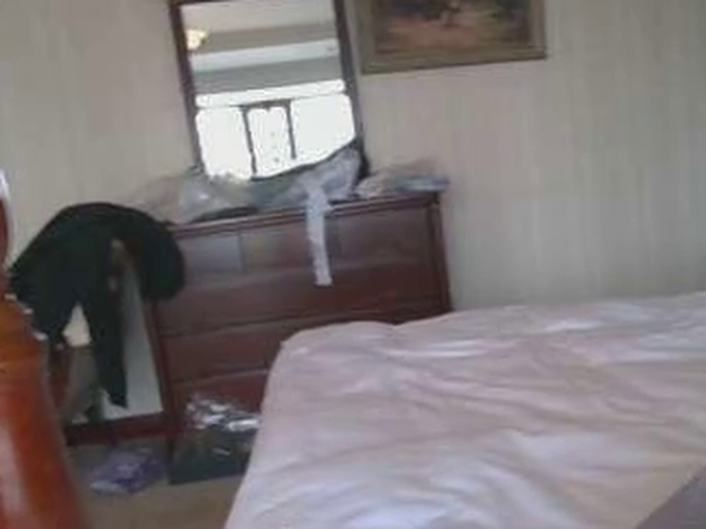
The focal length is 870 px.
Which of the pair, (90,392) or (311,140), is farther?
(311,140)

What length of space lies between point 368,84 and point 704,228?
1675 mm

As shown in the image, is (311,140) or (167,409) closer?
(167,409)

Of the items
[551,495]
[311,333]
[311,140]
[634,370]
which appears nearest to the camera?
[551,495]

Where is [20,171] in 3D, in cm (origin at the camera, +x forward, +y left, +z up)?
(376.1, 136.1, 37.2)

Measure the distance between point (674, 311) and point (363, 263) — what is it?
1784 millimetres

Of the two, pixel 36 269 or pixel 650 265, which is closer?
pixel 36 269

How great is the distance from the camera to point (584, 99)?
151.12 inches

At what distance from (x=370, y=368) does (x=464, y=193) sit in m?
2.50

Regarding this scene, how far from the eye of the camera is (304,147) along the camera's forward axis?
3753 mm

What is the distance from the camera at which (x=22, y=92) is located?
3742mm

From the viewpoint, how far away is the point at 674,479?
76.1 centimetres

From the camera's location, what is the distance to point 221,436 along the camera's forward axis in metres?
3.22

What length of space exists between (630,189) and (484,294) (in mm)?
825

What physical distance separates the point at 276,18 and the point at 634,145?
1656mm

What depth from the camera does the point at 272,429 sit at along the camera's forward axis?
1171 millimetres

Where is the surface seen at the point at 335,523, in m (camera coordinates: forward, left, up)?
(0.778, 0.016, -0.238)

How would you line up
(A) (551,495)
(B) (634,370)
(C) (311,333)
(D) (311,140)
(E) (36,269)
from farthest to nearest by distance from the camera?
(D) (311,140) → (E) (36,269) → (C) (311,333) → (B) (634,370) → (A) (551,495)

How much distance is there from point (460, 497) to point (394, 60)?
3178 millimetres

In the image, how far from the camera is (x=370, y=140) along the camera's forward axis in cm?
380.9

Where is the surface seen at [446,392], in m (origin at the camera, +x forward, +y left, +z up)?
(1.234, -0.137, -0.186)

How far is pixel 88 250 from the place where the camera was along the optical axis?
9.790 feet

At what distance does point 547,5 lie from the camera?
380.3cm
